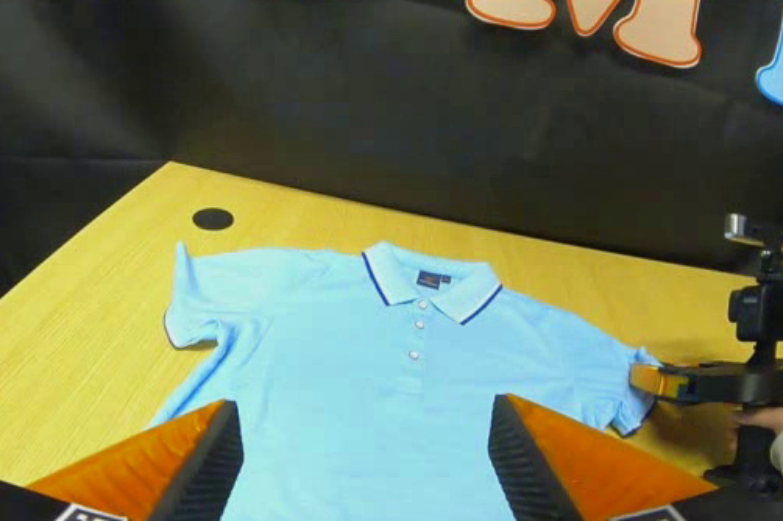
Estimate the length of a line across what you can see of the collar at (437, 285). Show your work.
Real size ~ 14.4 cm
Edge pixels: (368, 271), (493, 297)
Apparent size = sqrt((493 - 368)**2 + (297 - 271)**2) = 128 px
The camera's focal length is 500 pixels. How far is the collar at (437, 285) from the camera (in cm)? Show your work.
Depth = focal length * real size / apparent size = 500 * 14.4 / 128 = 56.2 cm
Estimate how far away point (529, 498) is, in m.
0.103
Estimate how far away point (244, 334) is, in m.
0.433
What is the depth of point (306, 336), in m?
0.449
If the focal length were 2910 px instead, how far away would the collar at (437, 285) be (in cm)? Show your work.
Depth = focal length * real size / apparent size = 2910 * 14.4 / 128 = 327.4 cm
